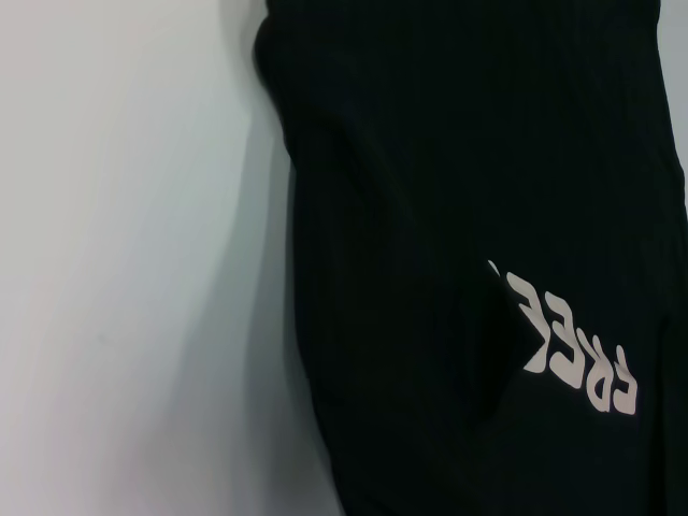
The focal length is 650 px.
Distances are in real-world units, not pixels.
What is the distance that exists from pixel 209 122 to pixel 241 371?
0.289 ft

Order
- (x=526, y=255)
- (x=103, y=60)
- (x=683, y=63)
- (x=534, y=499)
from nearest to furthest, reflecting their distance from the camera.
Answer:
(x=103, y=60) < (x=534, y=499) < (x=526, y=255) < (x=683, y=63)

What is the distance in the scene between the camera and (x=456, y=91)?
0.365 meters

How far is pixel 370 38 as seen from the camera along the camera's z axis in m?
0.310

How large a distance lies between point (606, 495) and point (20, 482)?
0.319 metres

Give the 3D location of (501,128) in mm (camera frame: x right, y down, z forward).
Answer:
(99, -81, 396)

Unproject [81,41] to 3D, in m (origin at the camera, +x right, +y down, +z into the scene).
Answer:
(-0.078, -0.068, 0.203)

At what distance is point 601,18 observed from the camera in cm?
58.4

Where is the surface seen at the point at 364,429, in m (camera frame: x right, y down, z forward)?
(0.010, 0.060, 0.235)

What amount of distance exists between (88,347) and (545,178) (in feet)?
1.071

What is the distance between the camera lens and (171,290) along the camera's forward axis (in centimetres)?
20.2

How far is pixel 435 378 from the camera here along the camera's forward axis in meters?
0.267

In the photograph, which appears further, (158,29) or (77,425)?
(158,29)

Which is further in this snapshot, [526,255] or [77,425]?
[526,255]

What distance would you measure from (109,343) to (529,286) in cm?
25.3

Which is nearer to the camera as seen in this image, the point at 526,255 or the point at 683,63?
the point at 526,255

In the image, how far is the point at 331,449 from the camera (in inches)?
9.06

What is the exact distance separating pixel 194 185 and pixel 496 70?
259 millimetres

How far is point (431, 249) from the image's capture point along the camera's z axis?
0.980 ft

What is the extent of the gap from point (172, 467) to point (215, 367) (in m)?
0.033

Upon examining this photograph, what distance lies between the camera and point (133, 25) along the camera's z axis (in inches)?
8.62

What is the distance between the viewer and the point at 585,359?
0.389m

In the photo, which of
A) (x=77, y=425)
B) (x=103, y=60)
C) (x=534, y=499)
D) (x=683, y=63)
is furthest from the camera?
(x=683, y=63)
